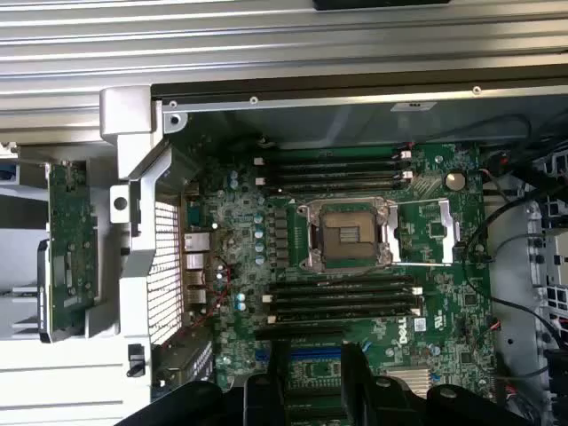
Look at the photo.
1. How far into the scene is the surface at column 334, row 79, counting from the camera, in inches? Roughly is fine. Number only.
8
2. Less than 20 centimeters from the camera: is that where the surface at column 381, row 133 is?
No
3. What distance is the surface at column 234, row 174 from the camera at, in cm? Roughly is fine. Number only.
36
